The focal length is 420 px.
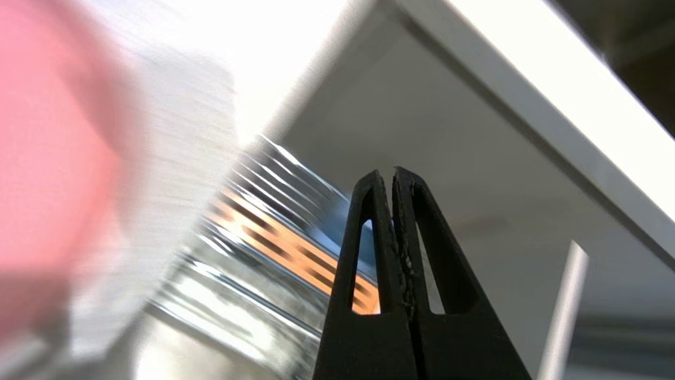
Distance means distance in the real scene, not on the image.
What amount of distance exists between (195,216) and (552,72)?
0.30 metres

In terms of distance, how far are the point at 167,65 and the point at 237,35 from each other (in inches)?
1.79

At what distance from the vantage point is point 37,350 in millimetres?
187

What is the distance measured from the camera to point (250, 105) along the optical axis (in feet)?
0.82

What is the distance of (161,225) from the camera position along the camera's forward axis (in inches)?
8.55

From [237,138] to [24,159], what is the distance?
98 millimetres

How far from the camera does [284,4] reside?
27.4cm

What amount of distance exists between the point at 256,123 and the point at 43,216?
0.11 m

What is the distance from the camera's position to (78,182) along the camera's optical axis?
20.8 cm

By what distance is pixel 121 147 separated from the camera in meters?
0.22

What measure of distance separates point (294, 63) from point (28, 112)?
0.14m

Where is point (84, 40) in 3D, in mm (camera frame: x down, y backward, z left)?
(-76, -224, 129)

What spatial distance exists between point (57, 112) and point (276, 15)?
13.4cm

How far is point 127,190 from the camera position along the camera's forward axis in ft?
0.70

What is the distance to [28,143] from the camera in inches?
8.01

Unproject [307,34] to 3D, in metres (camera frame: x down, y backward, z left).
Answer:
(-0.099, -0.276, 0.020)

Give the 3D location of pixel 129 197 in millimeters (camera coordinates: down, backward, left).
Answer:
(4, -214, 103)

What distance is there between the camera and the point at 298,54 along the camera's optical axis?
0.887 feet
